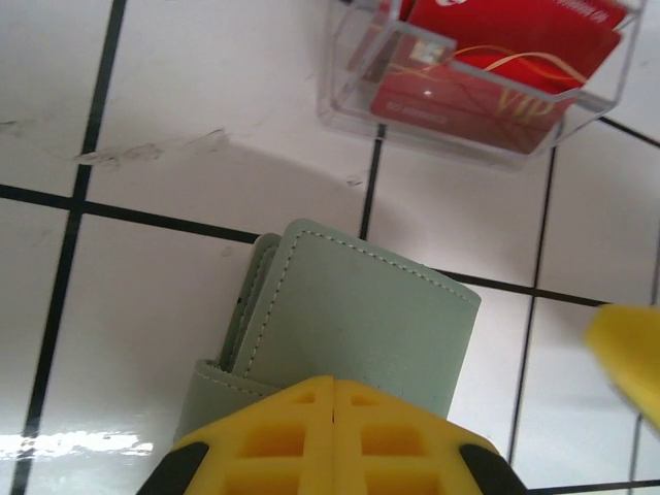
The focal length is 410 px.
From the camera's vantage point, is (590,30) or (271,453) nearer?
(271,453)

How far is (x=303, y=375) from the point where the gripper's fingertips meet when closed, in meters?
0.010

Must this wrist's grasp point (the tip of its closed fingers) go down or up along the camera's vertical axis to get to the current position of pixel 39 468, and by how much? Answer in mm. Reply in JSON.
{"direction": "down", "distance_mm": 32}

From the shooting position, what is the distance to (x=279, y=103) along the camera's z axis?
15.0cm

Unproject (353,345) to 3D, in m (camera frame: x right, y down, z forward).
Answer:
(0.006, 0.024, 0.101)

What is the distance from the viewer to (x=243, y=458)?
0.062 meters

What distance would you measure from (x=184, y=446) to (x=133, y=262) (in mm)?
83

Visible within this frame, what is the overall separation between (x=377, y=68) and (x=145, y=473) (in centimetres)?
15.7

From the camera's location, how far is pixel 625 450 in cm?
23.3

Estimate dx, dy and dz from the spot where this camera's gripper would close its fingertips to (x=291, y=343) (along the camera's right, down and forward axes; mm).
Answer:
(-10, -11, 7)

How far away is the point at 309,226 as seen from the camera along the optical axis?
0.346 feet

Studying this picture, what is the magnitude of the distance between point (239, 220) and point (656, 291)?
0.250 m

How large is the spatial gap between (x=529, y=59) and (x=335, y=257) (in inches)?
4.47

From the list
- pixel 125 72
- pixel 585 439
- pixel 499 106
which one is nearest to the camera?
pixel 125 72

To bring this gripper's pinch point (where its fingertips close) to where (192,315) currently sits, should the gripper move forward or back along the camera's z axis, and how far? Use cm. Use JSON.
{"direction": "forward", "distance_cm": 4.5}

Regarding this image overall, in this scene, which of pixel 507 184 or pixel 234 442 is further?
pixel 507 184

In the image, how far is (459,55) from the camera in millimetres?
145

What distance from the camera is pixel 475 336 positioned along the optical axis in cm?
18.8

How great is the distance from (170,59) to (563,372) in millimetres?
230

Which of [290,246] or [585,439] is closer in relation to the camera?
[290,246]

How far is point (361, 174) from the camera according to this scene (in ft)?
0.535

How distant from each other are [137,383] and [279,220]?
0.073 meters

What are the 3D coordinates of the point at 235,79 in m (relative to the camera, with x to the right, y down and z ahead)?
(-0.033, -0.060, 0.143)

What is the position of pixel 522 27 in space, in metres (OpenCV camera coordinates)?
(0.068, -0.078, 0.141)

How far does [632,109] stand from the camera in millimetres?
230

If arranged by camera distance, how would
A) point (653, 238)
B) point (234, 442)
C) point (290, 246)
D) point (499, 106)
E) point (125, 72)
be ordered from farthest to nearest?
point (653, 238) > point (499, 106) > point (125, 72) > point (290, 246) > point (234, 442)

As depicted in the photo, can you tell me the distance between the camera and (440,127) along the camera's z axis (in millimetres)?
166
